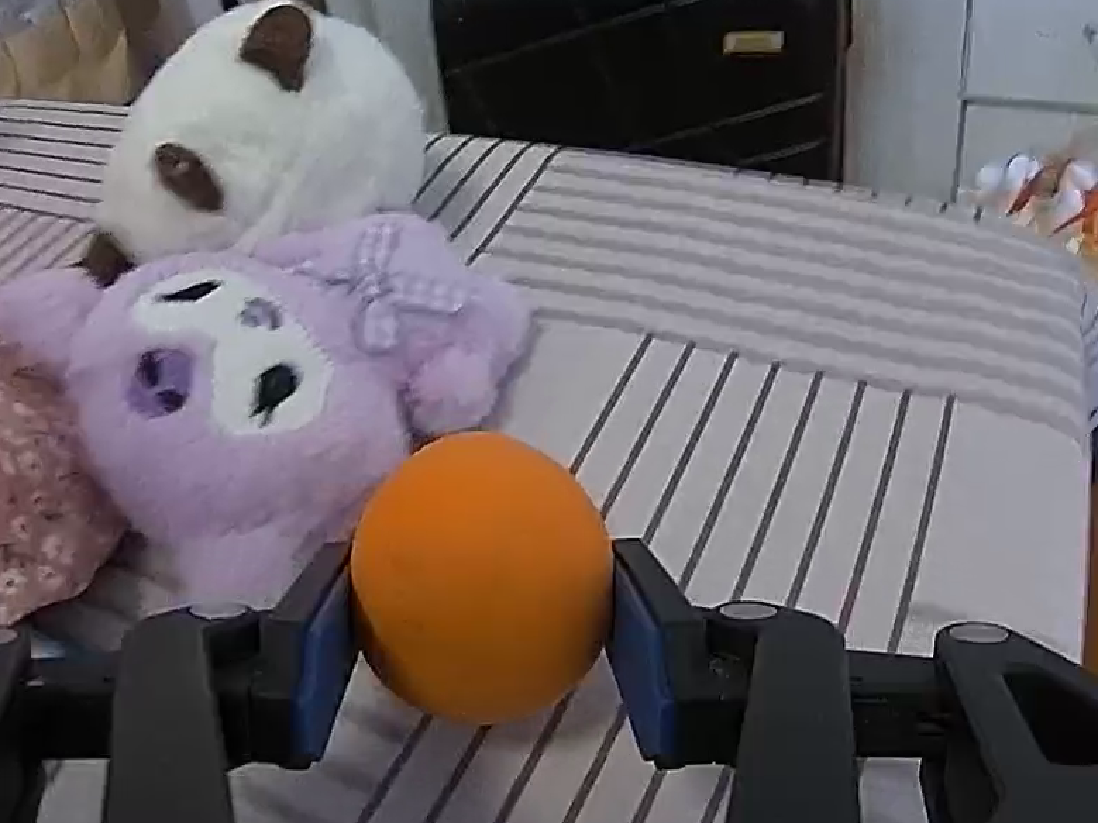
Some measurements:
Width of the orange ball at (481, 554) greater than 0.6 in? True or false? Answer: True
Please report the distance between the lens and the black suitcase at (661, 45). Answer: Around 32.5 in
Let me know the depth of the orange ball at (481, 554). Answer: Around 5.1 in
